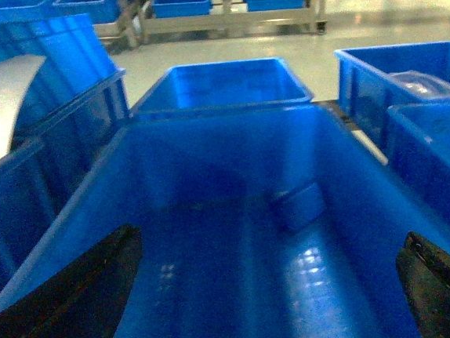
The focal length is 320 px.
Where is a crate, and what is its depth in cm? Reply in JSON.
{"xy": [219, 87], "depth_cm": 92.5}
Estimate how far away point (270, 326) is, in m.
0.347
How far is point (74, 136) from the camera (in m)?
0.624
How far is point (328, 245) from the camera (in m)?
0.442
